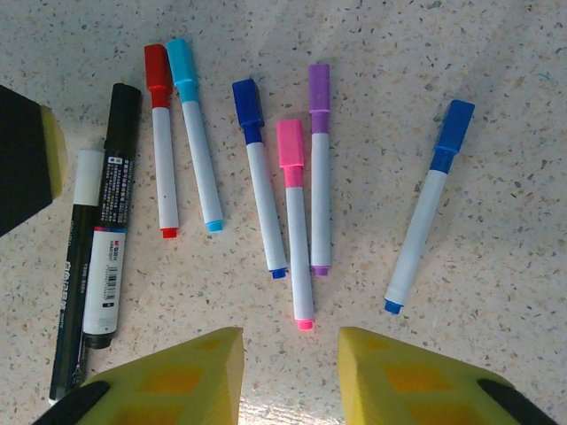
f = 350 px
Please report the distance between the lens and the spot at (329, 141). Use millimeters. approx. 184 mm
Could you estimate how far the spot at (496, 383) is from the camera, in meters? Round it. approx. 0.06 m
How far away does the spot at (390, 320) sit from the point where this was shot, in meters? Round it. approx. 0.18 m
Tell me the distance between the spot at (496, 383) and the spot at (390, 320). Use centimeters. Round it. approx. 12 cm
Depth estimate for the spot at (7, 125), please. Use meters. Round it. approx. 0.11 m
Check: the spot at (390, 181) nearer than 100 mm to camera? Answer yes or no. no
